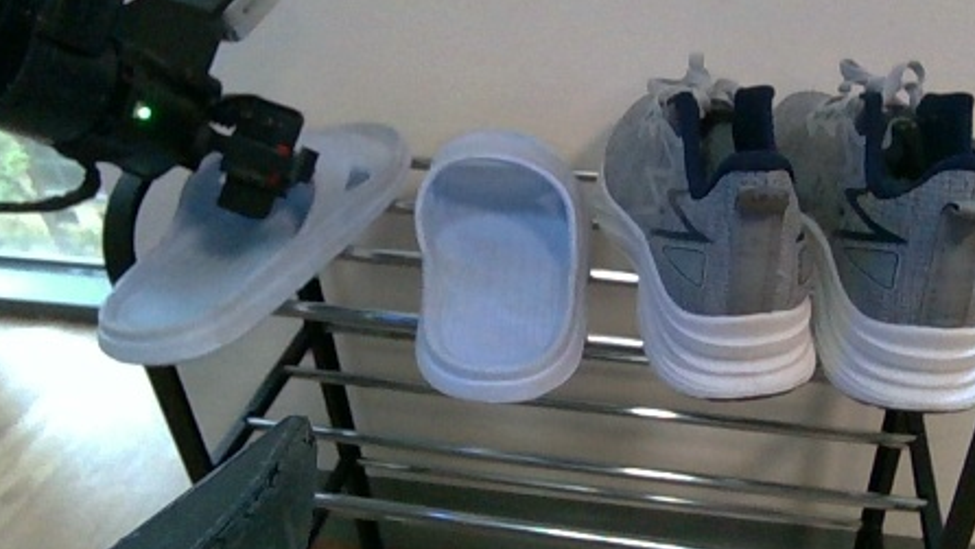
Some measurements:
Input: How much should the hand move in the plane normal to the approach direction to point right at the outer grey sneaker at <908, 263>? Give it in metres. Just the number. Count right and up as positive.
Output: 0.116, -0.114
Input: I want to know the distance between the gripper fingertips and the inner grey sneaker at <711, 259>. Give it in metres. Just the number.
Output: 0.282
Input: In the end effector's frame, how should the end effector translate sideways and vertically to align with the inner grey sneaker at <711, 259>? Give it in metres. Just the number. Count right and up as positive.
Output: 0.037, -0.123
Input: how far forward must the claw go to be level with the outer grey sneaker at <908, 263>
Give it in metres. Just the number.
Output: 0.233
